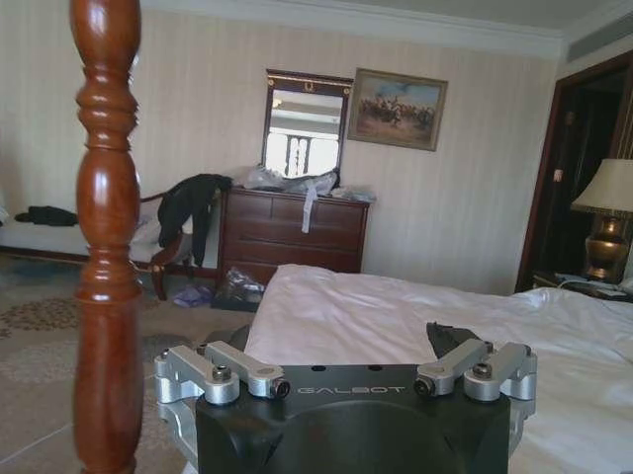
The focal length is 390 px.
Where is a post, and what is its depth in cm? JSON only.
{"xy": [106, 237], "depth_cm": 53.5}
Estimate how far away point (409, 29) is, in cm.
338.4
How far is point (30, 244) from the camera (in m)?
2.858
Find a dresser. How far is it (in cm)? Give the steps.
Location: (293, 232)
Endpoints: (219, 234), (363, 246)
Apparent span = √((363 - 219)² + (246 - 234)²) = 144 px
Real span ≈ 116.6 cm
Depth = focal length · real span / apparent span = 390 · 116.6 / 144 = 315.8 cm
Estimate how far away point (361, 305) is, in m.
1.310
